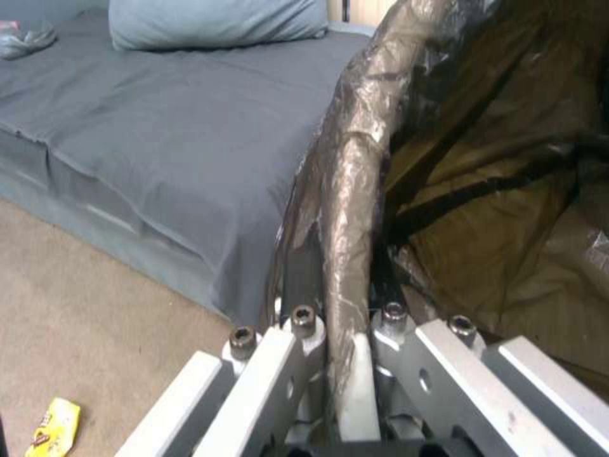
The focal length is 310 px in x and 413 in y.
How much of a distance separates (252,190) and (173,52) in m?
0.624

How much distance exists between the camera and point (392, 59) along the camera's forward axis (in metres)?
0.117

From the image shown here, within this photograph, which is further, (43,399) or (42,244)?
(42,244)

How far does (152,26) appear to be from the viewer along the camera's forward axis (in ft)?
2.931

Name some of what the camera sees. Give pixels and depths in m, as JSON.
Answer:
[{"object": "yellow wrapper", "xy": [54, 427], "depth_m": 0.569}]

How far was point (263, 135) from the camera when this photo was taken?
1.876 ft

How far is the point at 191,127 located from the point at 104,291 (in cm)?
42.8

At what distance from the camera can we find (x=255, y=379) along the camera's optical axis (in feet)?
0.257

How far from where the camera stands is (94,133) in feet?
2.007

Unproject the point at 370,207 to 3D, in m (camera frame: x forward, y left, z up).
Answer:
(0.108, -0.023, 0.006)

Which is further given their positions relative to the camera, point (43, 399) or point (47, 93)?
point (47, 93)

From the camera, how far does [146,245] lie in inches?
27.20

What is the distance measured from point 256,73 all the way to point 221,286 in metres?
0.469

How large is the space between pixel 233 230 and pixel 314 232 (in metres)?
0.336

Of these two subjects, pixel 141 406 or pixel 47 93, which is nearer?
pixel 141 406

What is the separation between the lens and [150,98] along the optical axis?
704mm

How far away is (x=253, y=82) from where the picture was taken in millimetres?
738

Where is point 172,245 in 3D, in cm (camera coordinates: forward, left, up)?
(54.1, 22.3, -1.9)
